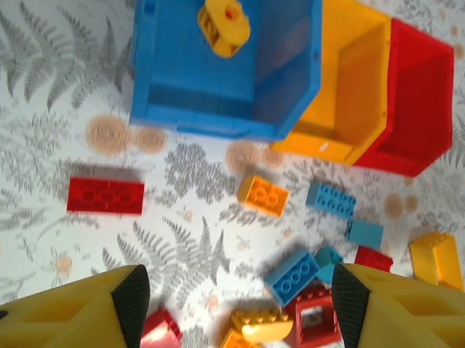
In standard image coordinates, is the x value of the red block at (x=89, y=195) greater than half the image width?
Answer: no
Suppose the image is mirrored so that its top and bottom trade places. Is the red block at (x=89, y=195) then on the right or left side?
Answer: left
